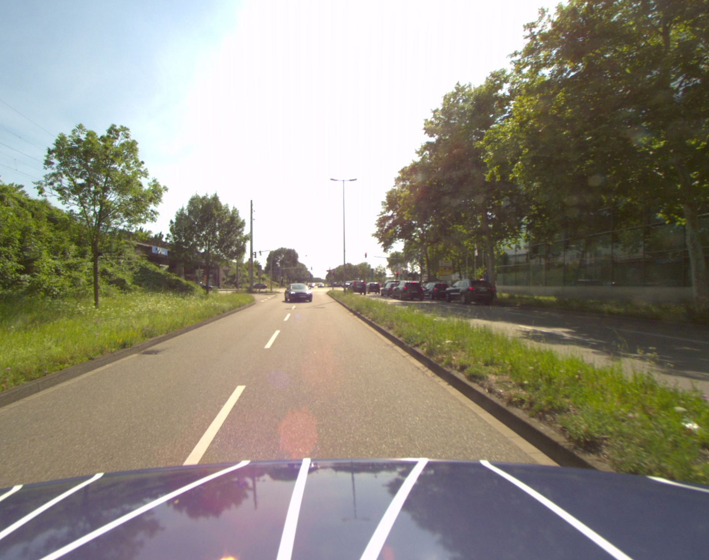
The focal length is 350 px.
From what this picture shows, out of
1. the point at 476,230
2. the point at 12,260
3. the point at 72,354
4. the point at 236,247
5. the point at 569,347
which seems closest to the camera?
the point at 72,354

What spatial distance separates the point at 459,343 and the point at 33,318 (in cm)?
1241

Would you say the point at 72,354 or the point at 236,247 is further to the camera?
the point at 236,247

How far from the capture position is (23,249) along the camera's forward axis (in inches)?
535

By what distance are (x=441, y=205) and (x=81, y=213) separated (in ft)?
77.5

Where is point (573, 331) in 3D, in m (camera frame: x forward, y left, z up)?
(12.67, -7.11, -1.71)

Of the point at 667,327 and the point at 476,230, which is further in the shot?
the point at 476,230

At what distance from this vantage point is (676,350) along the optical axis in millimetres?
9415

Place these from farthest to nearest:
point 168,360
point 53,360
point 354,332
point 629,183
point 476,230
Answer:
point 476,230
point 629,183
point 354,332
point 168,360
point 53,360

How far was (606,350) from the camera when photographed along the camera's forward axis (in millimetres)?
8998

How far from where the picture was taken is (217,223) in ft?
97.7

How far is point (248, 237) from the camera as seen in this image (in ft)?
88.9

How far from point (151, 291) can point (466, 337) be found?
1934 centimetres

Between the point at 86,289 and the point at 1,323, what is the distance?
7.05 meters

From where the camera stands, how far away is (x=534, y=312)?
2039 centimetres

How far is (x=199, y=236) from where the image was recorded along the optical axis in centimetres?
2502

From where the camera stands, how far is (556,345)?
9384 mm

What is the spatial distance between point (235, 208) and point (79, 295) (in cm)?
1460

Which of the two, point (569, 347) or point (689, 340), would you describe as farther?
point (689, 340)

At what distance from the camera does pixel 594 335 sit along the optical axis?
1161 cm

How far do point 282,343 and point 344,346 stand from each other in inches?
69.4

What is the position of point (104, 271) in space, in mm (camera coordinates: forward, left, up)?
(18026, 14448, 480)

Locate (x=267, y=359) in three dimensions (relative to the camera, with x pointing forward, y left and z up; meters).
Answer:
(7.27, 1.95, -1.73)
